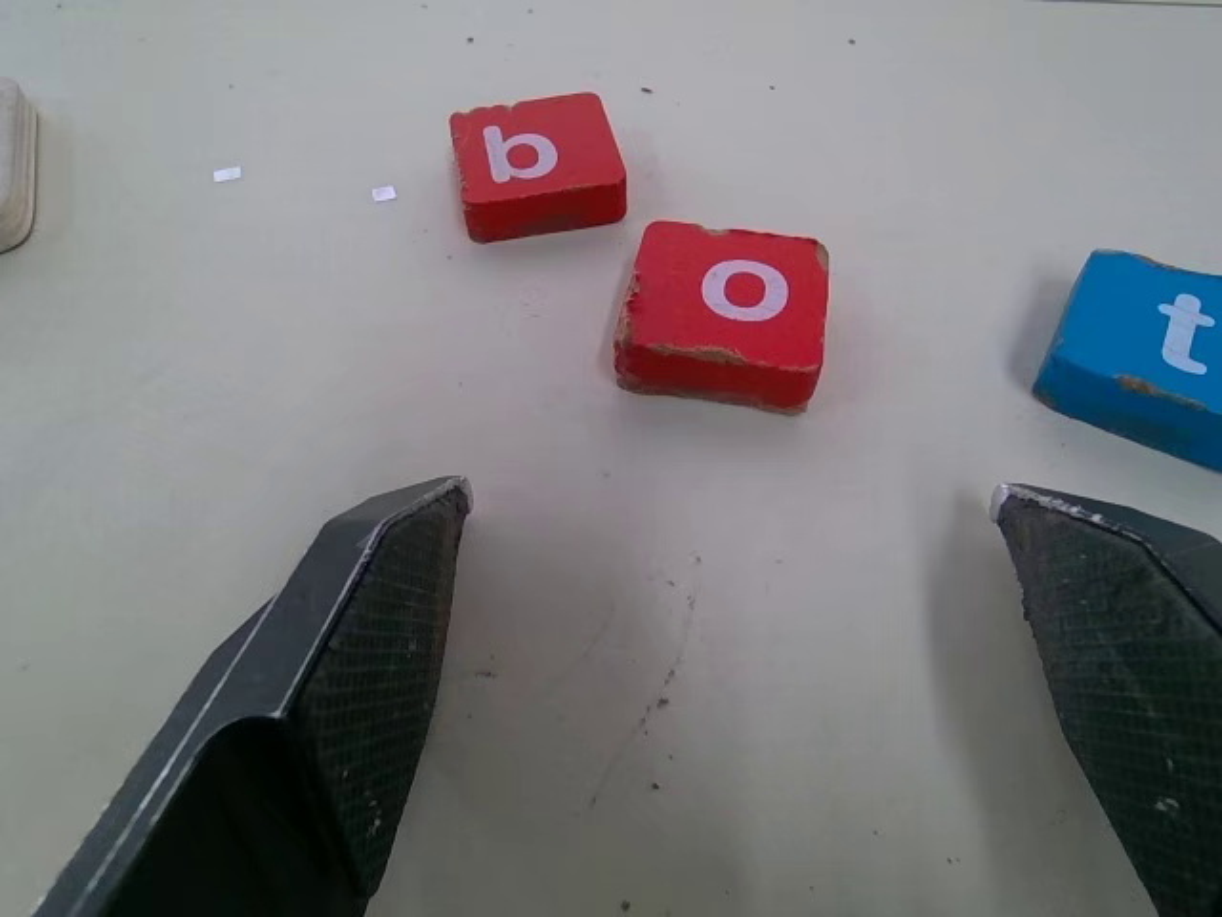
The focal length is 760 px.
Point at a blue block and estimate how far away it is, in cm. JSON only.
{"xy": [1135, 358], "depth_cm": 10.8}
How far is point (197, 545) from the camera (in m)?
0.109
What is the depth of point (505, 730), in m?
0.095
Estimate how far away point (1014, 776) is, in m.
0.091
